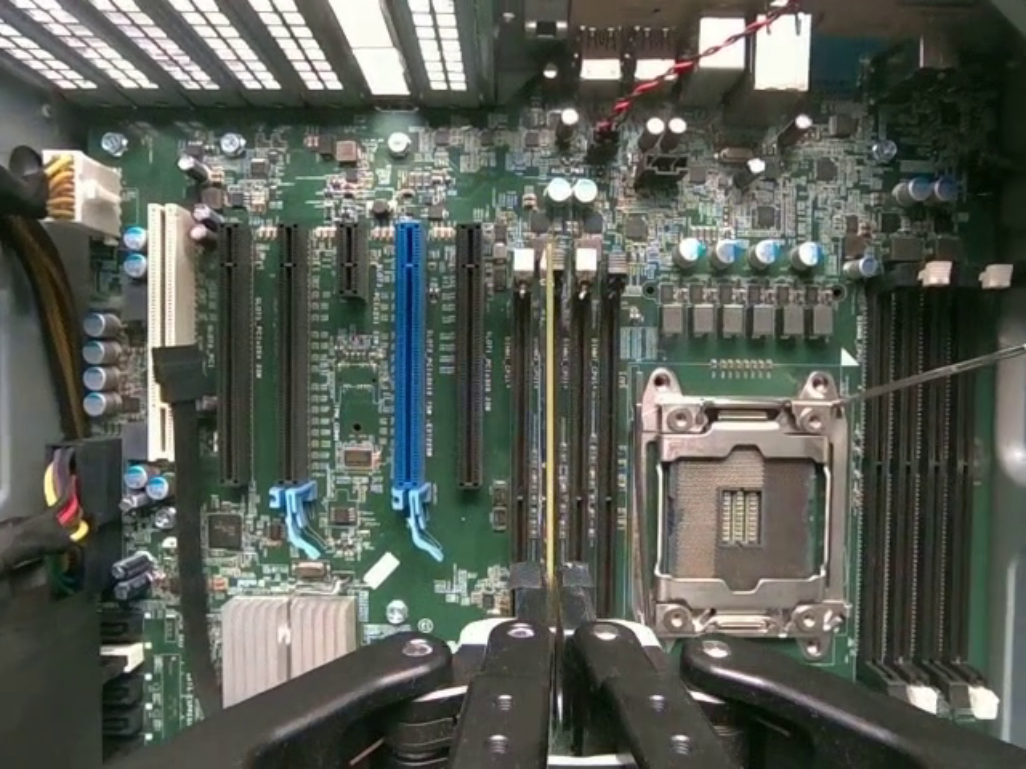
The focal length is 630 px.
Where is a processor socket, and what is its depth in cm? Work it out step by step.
Location: (743, 476)
Opposite edges: (632, 511), (847, 515)
Span in the image = sqrt((847 - 632)^2 + (515 - 511)^2) = 215 px
Physical span: about 7.7 cm
Depth = focal length * physical span / span in the image = 630 * 7.7 / 215 = 22.6 cm
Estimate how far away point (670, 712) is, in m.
0.082
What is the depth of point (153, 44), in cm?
17.9
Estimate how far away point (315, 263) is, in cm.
22.2
